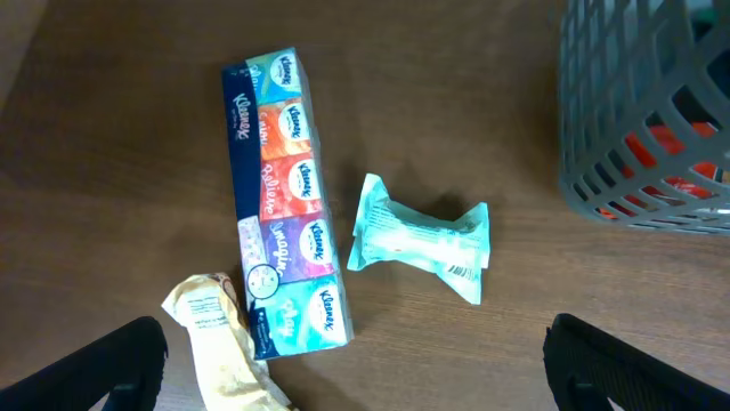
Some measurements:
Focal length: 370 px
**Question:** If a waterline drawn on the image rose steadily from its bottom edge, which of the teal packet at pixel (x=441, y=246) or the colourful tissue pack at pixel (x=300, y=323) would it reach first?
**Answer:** The colourful tissue pack.

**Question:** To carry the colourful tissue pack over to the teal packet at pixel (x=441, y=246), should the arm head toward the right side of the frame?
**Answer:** Yes.

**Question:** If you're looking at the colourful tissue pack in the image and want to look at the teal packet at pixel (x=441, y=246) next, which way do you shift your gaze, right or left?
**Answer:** Right.

